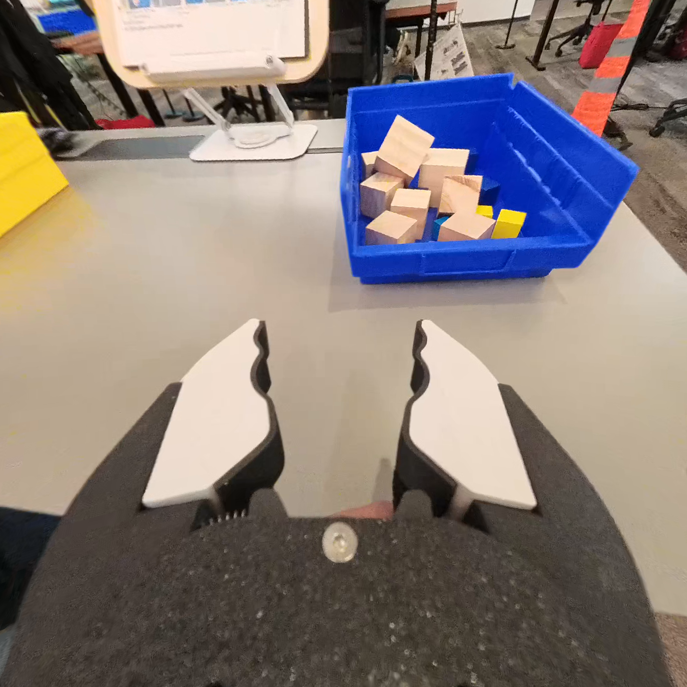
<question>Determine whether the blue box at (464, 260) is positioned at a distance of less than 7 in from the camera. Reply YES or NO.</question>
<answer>NO</answer>
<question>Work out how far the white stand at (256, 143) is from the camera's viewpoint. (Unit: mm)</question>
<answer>I'd estimate 549 mm.</answer>
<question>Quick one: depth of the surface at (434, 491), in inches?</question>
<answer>It's 2.7 in away.</answer>
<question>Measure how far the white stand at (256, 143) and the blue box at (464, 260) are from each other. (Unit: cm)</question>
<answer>~50.6 cm</answer>
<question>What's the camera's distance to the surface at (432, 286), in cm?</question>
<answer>About 29.4 cm from the camera.</answer>
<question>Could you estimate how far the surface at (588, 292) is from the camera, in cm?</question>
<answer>Around 27.2 cm.</answer>
